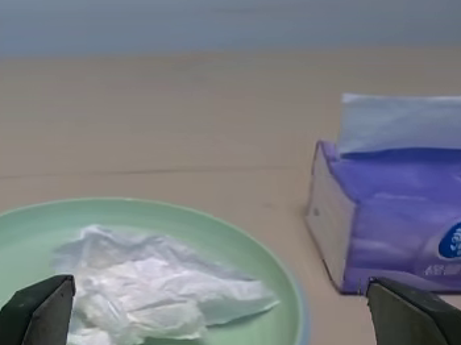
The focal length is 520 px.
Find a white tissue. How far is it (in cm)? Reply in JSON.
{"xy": [146, 285], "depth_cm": 23.9}
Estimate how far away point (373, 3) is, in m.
1.114
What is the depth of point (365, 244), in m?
0.269
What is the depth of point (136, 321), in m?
0.229
